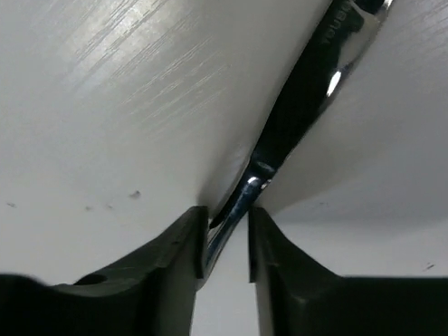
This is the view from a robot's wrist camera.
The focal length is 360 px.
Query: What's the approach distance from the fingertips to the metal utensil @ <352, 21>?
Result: 0.4 inches.
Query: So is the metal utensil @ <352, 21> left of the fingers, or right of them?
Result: Right.
